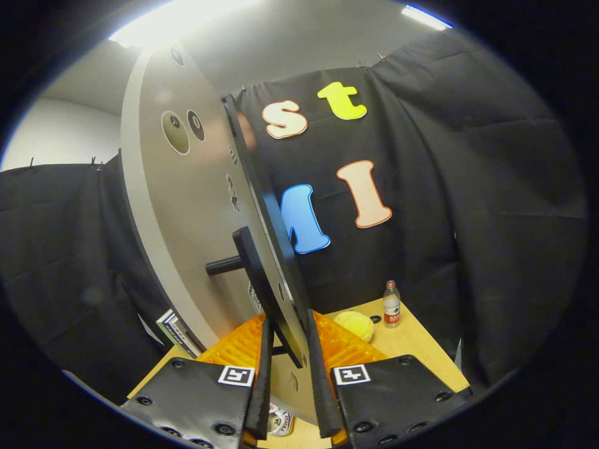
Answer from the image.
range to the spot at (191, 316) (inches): 3.9
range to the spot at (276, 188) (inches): 30.9
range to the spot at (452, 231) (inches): 27.8
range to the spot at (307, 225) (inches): 31.1
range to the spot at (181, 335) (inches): 21.5
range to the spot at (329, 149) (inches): 30.4
